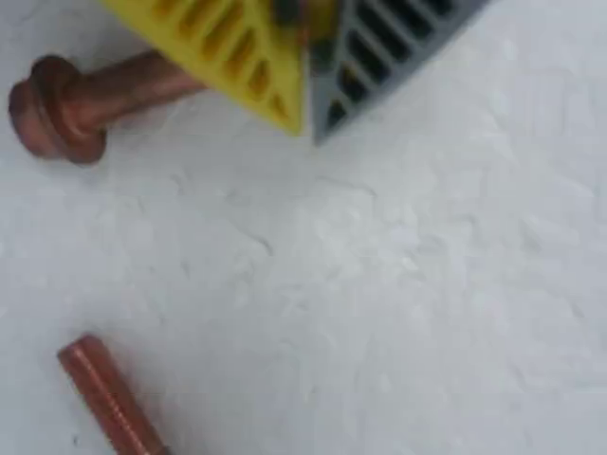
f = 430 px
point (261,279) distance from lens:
14.0 cm
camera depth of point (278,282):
14.0 cm
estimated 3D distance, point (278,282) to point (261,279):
0.6 cm
